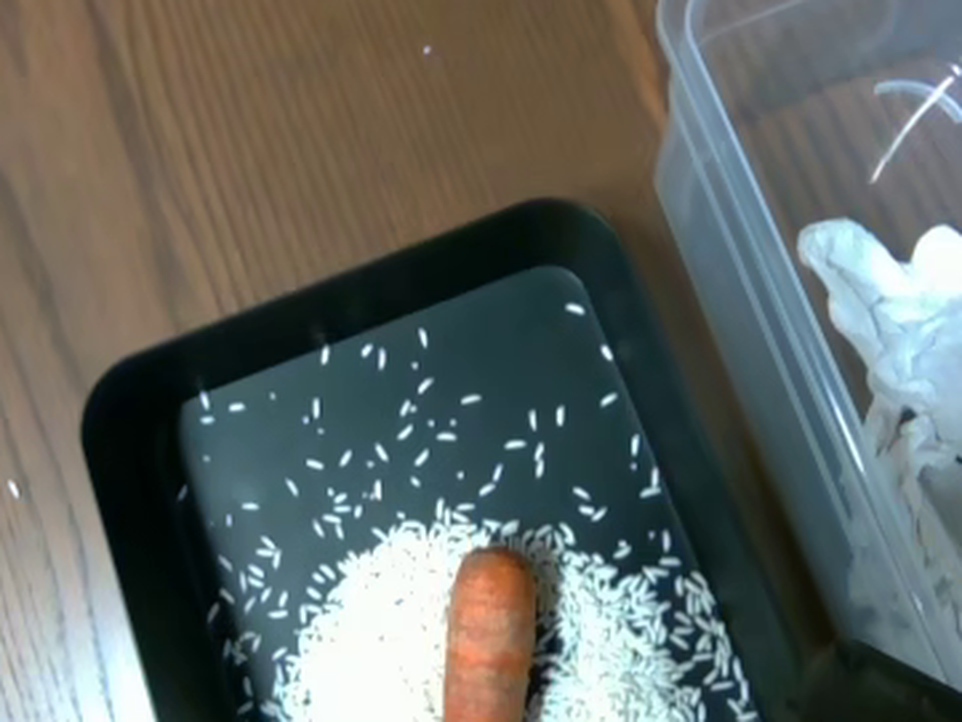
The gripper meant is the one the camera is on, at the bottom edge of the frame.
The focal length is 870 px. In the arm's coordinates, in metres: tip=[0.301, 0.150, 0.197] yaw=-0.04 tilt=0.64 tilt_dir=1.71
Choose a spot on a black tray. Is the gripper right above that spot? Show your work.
Black tray: pixel (187, 456)
Going straight down, the gripper lands at: (455, 594)
Offset right in the image ≈ -0.100 m
Offset up in the image ≈ 0.045 m
Image right, in the arm's axes = (cos(yaw), sin(yaw)) = (cos(-0.04), sin(-0.04)) = (0.999, -0.040)
Image up, in the arm's axes = (-sin(yaw), cos(yaw)) = (0.040, 0.999)
Move = offset right × image right + offset up × image up = -0.100 × (0.999, -0.040) + 0.045 × (0.040, 0.999) = (-0.098, 0.049) m
Goal = tip + move = (0.301, 0.150) + (-0.098, 0.049) = (0.203, 0.199) m
Length of the move = √((-0.098)² + 0.049²) = 0.110 m
Lined up (within 0.02 m)? 0.110 ≥ 0.02, so no
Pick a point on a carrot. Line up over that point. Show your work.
Carrot: pixel (491, 616)
Going straight down, the gripper lands at: (455, 594)
Offset right in the image ≈ 0.011 m
Offset up in the image ≈ -0.007 m
Image right, in the arm's axes = (cos(yaw), sin(yaw)) = (cos(-0.04), sin(-0.04)) = (0.999, -0.040)
Image up, in the arm's axes = (-sin(yaw), cos(yaw)) = (0.040, 0.999)
Move = offset right × image right + offset up × image up = 0.011 × (0.999, -0.040) + (-0.007) × (0.040, 0.999) = (0.011, -0.007) m
Goal = tip + move = (0.301, 0.150) + (0.011, -0.007) = (0.312, 0.143) m
Length of the move = √(0.011² + (-0.007)²) = 0.013 m
Lined up to begin with (within 0.02 m)? 0.013 < 0.02, so yes
